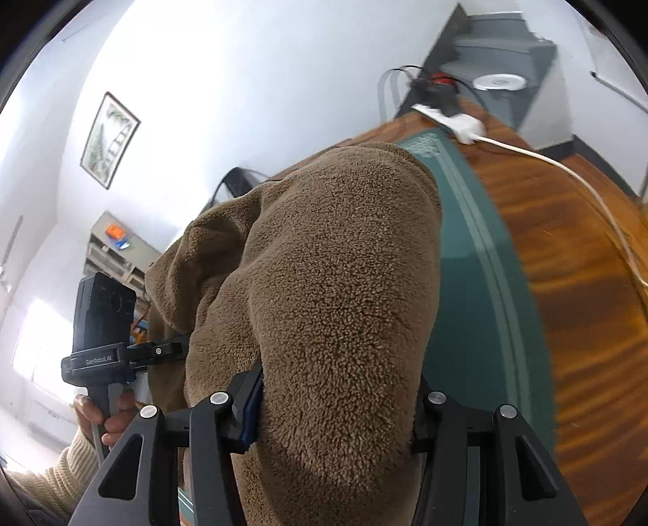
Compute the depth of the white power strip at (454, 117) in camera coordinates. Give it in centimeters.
That's 36.0 cm.
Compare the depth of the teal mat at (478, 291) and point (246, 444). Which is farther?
Probably the teal mat at (478, 291).
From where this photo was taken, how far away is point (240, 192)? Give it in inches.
About 82.9 in from the camera.
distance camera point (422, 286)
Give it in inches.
3.6 in.
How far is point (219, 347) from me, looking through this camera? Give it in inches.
It's 4.5 in away.
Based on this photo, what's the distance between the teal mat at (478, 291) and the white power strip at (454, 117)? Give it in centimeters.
It comes to 37.2 cm.
